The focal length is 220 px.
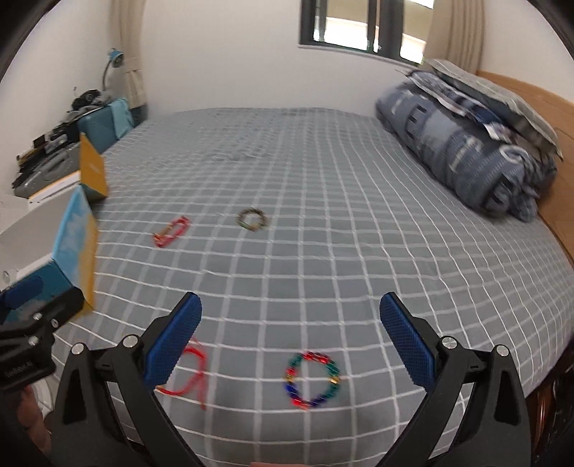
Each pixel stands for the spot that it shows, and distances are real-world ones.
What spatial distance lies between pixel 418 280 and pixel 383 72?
1161 millimetres

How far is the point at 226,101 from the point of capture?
3.449 feet

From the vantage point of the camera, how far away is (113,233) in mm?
348

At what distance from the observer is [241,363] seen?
0.683 feet

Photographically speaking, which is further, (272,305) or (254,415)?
(272,305)

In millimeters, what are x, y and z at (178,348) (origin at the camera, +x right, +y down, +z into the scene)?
(-50, 50, 78)

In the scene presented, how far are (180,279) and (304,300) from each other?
182 mm

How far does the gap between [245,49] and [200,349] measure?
129.8 centimetres

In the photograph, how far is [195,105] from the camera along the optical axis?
1.05 meters

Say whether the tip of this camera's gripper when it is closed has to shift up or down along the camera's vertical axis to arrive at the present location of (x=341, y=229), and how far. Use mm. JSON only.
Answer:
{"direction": "up", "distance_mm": 46}

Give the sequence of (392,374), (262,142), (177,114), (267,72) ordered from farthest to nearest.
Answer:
(177,114)
(267,72)
(262,142)
(392,374)

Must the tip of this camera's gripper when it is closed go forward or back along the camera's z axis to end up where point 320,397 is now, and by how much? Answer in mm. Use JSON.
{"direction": "forward", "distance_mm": 52}

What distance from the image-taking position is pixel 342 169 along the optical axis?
642 millimetres

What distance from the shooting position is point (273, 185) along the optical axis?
20.77 inches

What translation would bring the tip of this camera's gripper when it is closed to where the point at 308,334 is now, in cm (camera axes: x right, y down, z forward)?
(1.7, 8.2, 11.4)

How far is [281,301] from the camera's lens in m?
0.28

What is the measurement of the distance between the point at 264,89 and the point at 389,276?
1145mm

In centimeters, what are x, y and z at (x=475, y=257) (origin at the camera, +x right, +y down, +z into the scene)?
(37.6, 4.7, 34.3)

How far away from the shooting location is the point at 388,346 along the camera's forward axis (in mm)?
229

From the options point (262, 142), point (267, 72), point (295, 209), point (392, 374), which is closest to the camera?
point (392, 374)

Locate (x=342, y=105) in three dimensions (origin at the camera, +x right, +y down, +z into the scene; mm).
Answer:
(275, -716, 1064)

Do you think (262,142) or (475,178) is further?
(262,142)

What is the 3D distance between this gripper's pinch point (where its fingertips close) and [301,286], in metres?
0.17

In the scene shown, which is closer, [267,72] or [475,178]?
[475,178]

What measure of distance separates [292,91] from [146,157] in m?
0.81

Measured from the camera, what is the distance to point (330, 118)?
100.2 cm

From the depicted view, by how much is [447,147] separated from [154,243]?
0.83 metres
